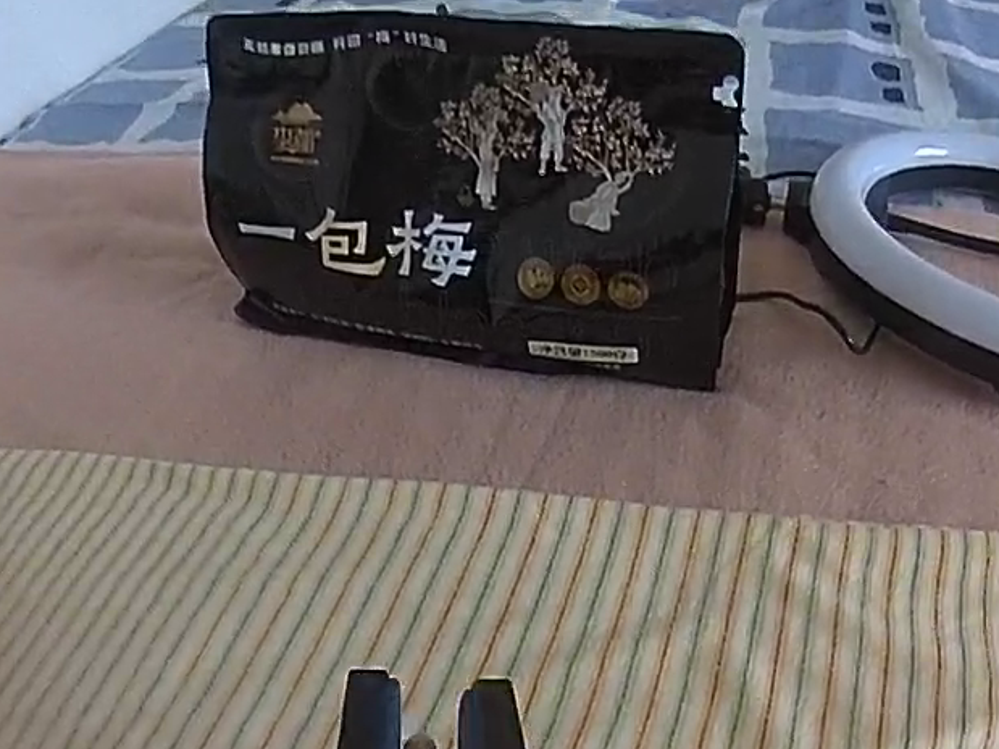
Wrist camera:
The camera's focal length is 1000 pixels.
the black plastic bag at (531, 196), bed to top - 13.8 cm
